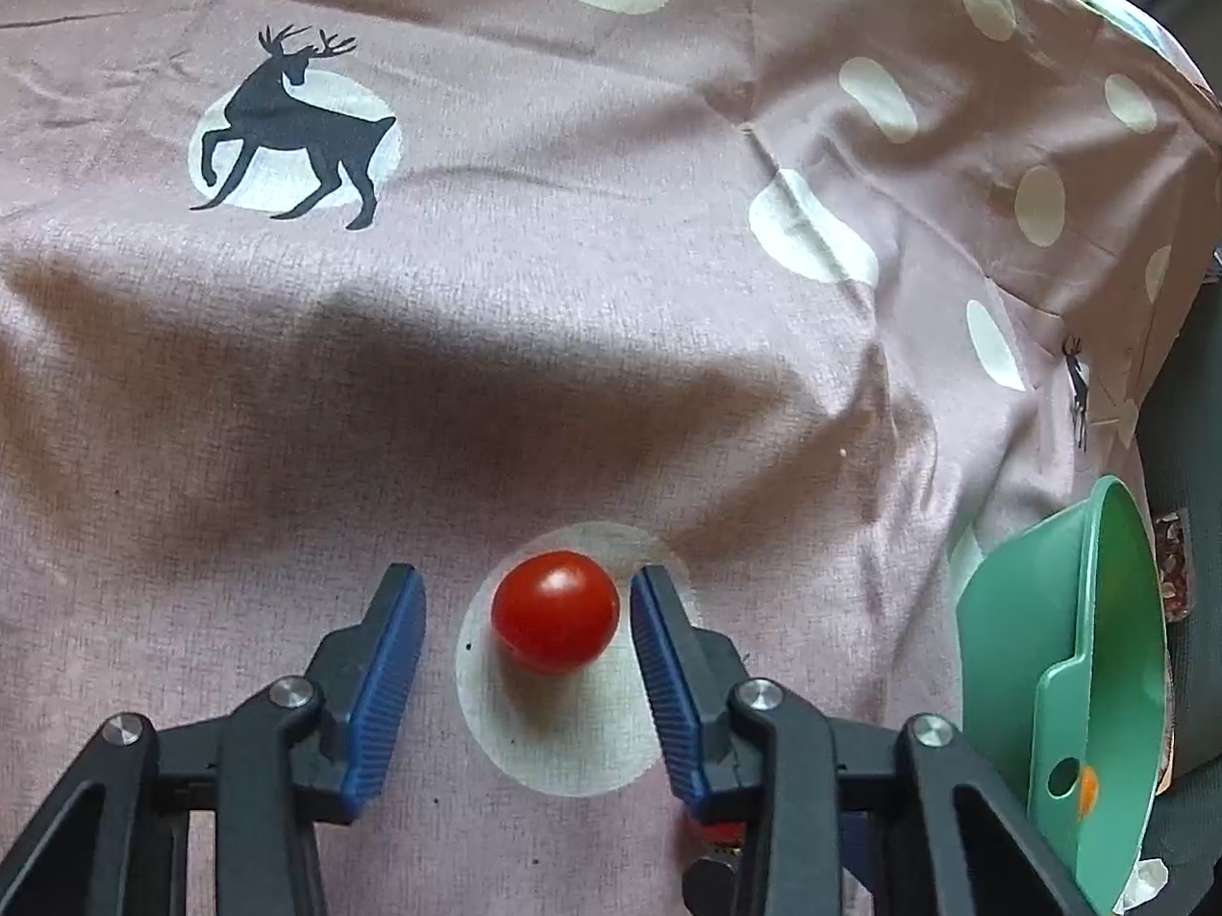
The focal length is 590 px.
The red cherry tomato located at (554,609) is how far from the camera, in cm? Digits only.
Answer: 11.9
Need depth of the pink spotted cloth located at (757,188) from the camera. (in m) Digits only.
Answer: 0.225
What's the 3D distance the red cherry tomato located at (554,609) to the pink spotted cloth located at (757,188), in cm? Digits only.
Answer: 19.8
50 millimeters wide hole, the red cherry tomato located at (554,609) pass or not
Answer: Yes.
